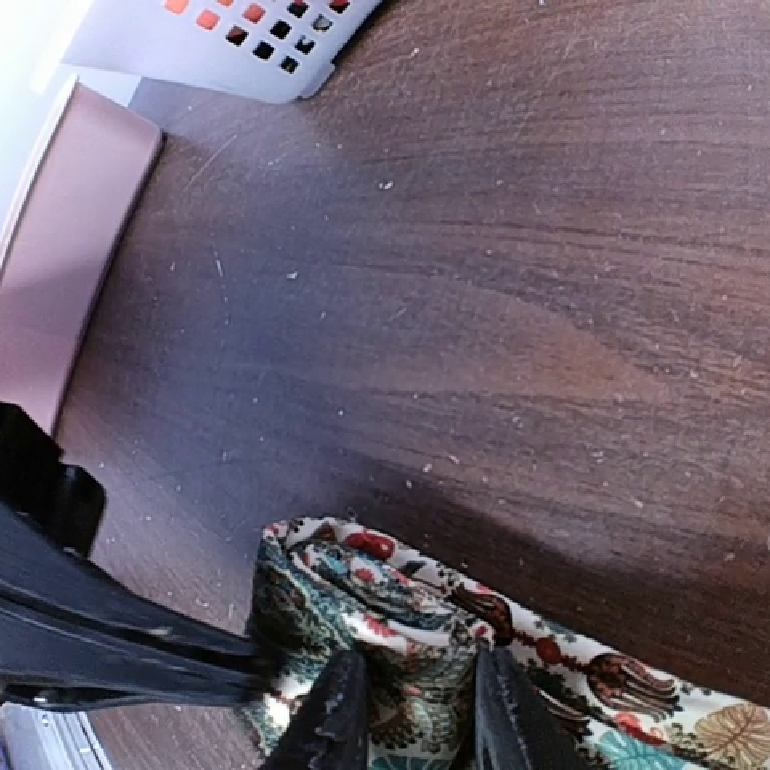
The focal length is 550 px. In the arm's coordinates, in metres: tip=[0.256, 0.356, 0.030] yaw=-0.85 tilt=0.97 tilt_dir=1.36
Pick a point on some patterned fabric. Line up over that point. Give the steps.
Patterned fabric: at (337, 584)
Where the gripper would land: (420, 674)
Error right in the picture ≈ -0.012 m
Error up in the picture ≈ 0.018 m
Picture right, in the arm's axes = (cos(yaw), sin(yaw)) = (cos(-0.85), sin(-0.85)) = (0.660, -0.751)
Picture up, in the arm's axes = (-sin(yaw), cos(yaw)) = (0.751, 0.660)
Move = error right × picture right + error up × picture up = -0.012 × (0.660, -0.751) + 0.018 × (0.751, 0.660) = (0.006, 0.021) m
Target = tip + move = (0.256, 0.356) + (0.006, 0.021) = (0.262, 0.377) m
Length of the move = √(0.006² + 0.021²) = 0.022 m
Lined up already (within 0.02 m)? 0.022 ≥ 0.02, so no
